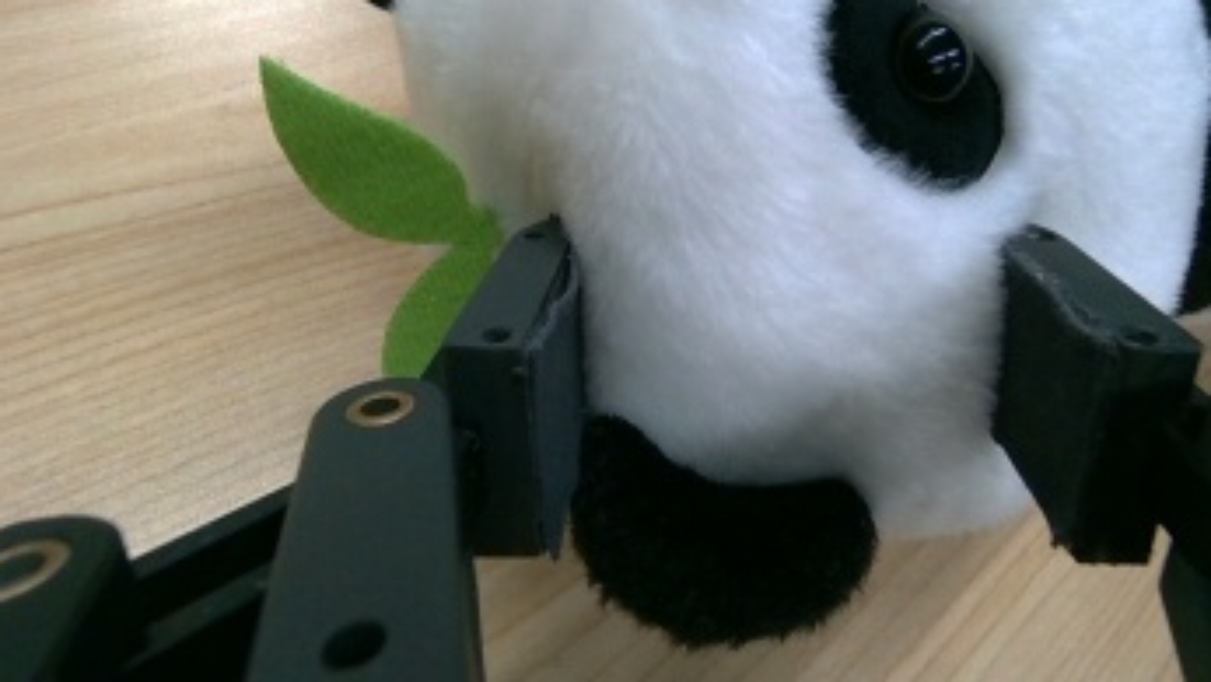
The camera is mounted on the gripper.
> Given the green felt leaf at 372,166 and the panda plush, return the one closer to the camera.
the panda plush
